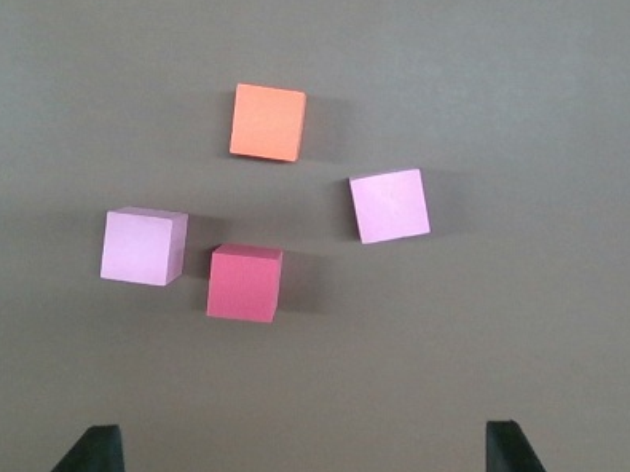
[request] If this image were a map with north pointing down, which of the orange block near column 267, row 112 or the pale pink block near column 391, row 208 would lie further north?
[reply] the pale pink block
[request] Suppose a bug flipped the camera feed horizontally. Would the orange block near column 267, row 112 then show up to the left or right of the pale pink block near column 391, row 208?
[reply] right
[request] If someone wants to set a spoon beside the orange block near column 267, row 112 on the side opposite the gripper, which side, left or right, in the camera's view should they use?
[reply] left
